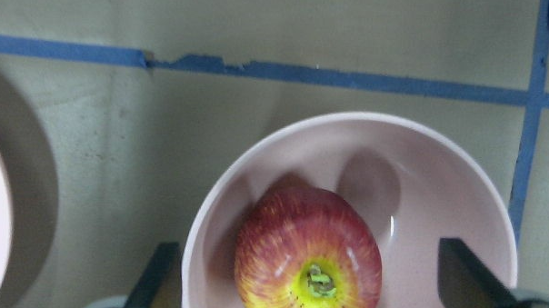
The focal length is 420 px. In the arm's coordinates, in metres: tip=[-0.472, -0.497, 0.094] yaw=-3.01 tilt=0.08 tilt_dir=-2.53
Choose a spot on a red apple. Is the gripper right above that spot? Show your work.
Red apple: at (308, 261)
Spot straight below the gripper: (297, 225)
Offset right in the picture ≈ 0.005 m
Offset up in the picture ≈ -0.015 m
Picture right, in the arm's axes = (cos(yaw), sin(yaw)) = (cos(-3.01), sin(-3.01)) = (-0.991, -0.131)
Picture up, in the arm's axes = (-sin(yaw), cos(yaw)) = (0.131, -0.991)
Move = offset right × picture right + offset up × picture up = 0.005 × (-0.991, -0.131) + (-0.015) × (0.131, -0.991) = (-0.007, 0.014) m
New position = tip + move = (-0.472, -0.497) + (-0.007, 0.014) = (-0.479, -0.483) m
Distance to move = √((-0.007)² + 0.014²) = 0.016 m
Lined up (within 0.02 m)? 0.016 < 0.02, so yes
